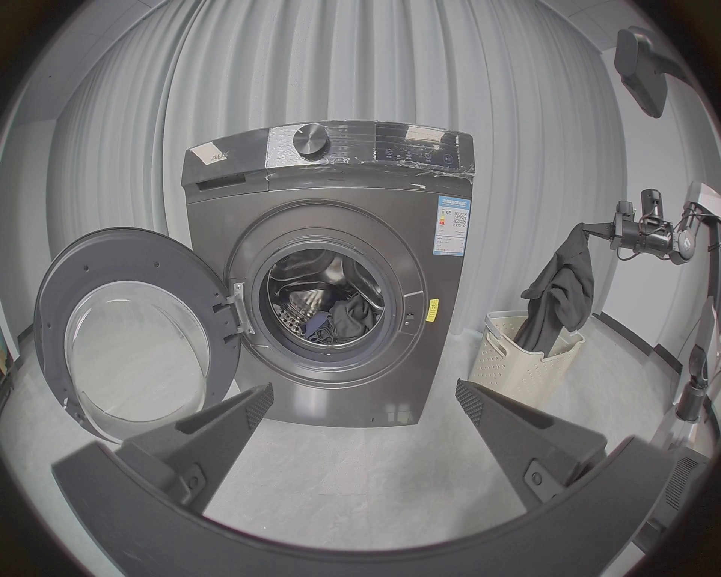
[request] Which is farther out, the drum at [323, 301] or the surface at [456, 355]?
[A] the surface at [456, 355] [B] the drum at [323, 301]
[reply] A
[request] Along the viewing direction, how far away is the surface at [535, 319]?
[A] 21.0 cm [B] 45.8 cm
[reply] B
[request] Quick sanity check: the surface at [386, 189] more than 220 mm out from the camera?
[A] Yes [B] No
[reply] A
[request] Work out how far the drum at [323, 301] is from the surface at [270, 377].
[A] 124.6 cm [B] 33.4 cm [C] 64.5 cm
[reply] B
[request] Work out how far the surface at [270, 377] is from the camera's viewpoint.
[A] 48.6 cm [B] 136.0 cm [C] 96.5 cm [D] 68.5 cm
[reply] A
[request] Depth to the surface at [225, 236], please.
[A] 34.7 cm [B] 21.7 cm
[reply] A
